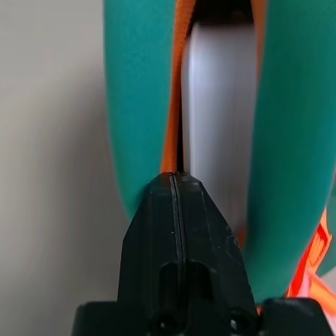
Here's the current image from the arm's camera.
The camera's distance to the white pencil case seen at (x=219, y=112) is greater than its distance to the point at (x=287, y=120) by 0.9 inches.
In camera coordinates, the point at (x=147, y=57) has a depth of 4.0 inches.
The camera's distance to the point at (x=308, y=319) comes out to 2.5 inches.
Along the camera's viewing axis, the point at (x=142, y=14) is 3.7 inches out.
The depth of the point at (x=285, y=162) is 3.8 inches.
